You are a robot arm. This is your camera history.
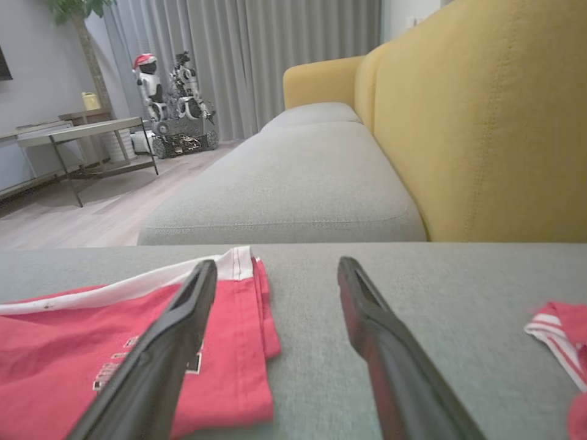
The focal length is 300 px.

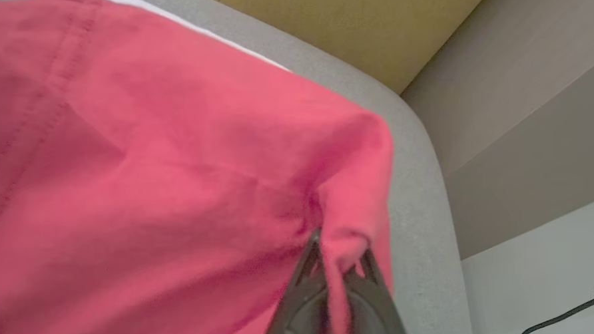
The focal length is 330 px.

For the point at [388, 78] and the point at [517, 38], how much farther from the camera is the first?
102 mm
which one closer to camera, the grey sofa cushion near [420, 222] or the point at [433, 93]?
the grey sofa cushion near [420, 222]
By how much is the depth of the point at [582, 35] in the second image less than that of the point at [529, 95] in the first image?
80 mm
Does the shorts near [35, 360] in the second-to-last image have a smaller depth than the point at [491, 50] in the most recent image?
yes
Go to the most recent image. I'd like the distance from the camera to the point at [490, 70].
375 mm
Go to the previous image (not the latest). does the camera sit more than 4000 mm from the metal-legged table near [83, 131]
no
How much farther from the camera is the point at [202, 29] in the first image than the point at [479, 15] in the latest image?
2922 mm
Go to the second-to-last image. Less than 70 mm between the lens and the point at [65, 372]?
no
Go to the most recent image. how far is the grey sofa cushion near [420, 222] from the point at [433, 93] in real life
240 mm
